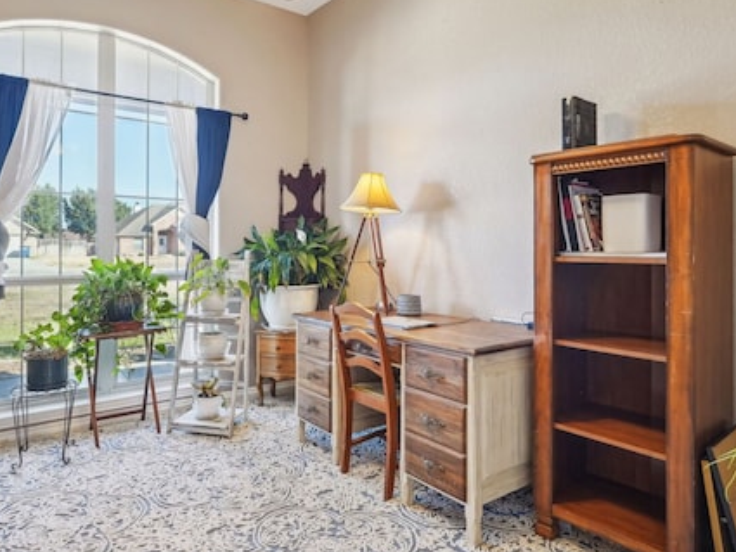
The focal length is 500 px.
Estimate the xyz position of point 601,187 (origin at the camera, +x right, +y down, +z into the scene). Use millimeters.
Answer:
(1051, -410, 2400)

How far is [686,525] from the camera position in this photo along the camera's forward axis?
1.86 metres

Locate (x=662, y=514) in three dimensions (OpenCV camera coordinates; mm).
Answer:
(1144, 934, 2176)

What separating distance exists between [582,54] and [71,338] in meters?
3.14

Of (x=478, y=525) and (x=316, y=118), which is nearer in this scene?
(x=478, y=525)

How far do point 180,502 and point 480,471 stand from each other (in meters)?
1.39

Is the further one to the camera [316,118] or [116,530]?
[316,118]

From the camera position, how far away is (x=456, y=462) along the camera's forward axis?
2.23 m

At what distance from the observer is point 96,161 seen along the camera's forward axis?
324cm

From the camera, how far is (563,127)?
222cm

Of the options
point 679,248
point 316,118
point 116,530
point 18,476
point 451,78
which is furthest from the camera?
point 316,118

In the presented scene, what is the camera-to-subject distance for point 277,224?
415 cm

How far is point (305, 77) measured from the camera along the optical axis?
13.8 ft

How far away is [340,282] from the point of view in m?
3.85

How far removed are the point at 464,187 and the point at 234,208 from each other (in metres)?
1.84

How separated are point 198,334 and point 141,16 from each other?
227cm

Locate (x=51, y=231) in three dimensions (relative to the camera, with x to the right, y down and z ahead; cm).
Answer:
(-210, -30, 311)

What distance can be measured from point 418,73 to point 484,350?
1995mm

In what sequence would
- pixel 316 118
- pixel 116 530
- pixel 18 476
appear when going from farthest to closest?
pixel 316 118 > pixel 18 476 > pixel 116 530

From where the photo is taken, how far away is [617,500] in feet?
7.46

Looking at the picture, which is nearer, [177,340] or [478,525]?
[478,525]

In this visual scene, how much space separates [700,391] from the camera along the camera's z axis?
188 centimetres

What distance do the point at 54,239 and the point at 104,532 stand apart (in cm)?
193
